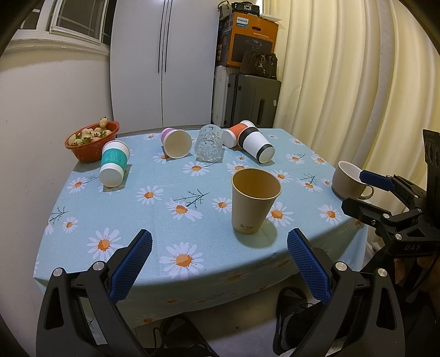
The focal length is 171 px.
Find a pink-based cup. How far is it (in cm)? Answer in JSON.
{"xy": [176, 142], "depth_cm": 40.4}
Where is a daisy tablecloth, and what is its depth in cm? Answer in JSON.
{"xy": [165, 214], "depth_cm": 28.0}
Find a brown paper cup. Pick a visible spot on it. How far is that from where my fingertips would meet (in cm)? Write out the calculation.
Where the fingertips would meet: pixel (220, 228), depth ≈ 13.1 cm
Brown paper cup: pixel (254, 200), depth ≈ 20.6 cm
Forward = object depth − fingertip depth = 20.6 − 13.1 = 7.5 cm
Right of the fingertips ≈ 4.1 cm
Down from the fingertips ≈ -1.4 cm
Distance = √(forward² + right² + down²) = √(7.5² + 4.1² + (-1.4)²) = 8.7 cm
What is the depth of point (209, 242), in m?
0.245
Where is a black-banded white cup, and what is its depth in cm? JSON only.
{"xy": [257, 145], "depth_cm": 42.3}
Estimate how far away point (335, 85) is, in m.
0.733
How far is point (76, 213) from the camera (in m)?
0.243
